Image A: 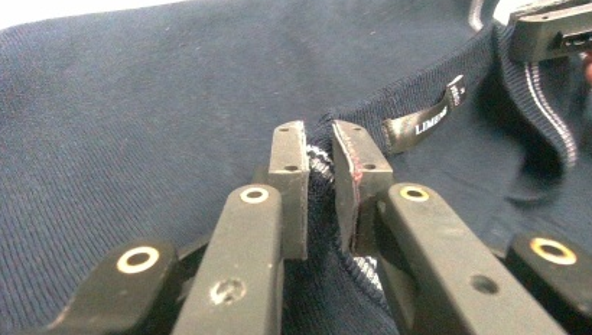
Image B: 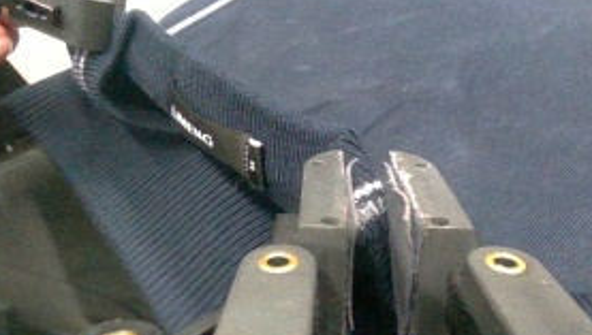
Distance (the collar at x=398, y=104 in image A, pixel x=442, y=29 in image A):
175 mm.
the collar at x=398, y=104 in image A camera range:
162 mm.
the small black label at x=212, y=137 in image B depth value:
175 mm.
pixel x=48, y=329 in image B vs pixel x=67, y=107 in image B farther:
Pixel x=67, y=107 in image B.
